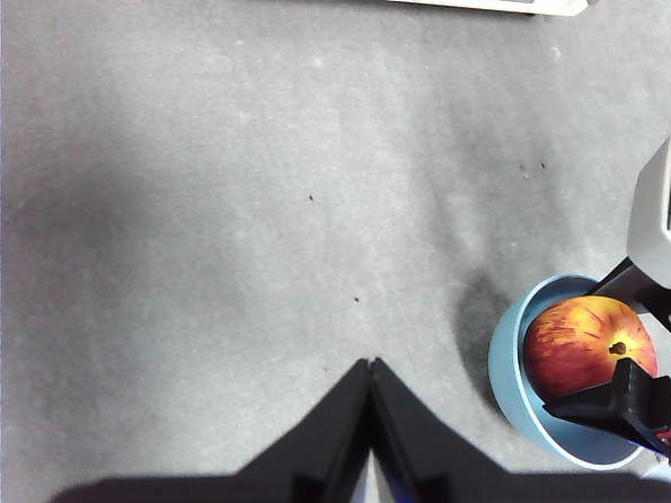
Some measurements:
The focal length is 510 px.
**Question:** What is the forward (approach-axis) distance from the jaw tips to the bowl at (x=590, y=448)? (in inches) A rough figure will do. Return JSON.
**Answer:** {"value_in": 6}

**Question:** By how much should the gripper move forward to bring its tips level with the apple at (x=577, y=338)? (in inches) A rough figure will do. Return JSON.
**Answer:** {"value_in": 6}

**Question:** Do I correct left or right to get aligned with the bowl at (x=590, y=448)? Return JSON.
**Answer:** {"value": "right"}

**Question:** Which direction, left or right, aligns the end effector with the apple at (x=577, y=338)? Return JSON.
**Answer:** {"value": "right"}

